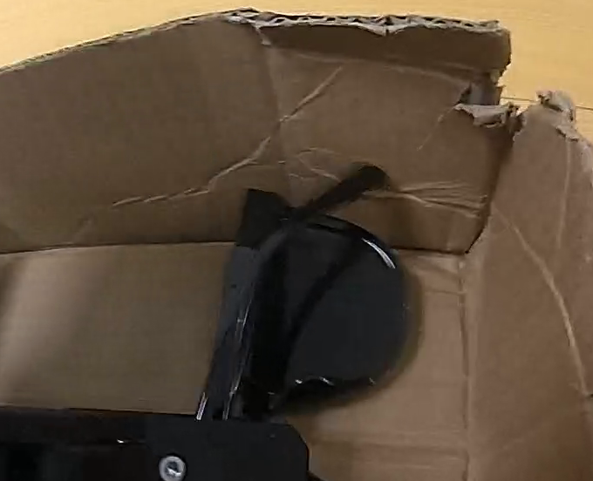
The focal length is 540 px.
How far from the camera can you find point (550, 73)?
0.734ft

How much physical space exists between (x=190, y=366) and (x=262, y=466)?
2.08 inches

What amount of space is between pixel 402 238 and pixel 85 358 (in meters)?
0.103

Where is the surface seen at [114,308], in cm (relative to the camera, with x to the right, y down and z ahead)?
(-5.8, 2.1, 16.4)

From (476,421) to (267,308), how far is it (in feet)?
0.206

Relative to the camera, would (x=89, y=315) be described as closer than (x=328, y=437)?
No

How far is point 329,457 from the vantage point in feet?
0.429

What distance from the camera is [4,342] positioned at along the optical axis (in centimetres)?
16.2

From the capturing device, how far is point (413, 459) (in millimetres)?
128

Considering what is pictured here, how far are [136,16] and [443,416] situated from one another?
270mm

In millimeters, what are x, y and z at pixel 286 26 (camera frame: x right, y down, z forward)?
(0, -50, 118)

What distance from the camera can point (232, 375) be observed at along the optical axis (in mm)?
127

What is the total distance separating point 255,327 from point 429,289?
52mm

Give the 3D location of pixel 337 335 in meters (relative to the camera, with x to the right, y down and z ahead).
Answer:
(0.010, 0.024, 0.135)

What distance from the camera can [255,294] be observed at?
0.132 m

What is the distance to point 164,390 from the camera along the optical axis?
0.146 m

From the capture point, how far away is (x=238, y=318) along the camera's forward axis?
0.446ft

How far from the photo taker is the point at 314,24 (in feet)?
0.383

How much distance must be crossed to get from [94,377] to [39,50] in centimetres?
23.1
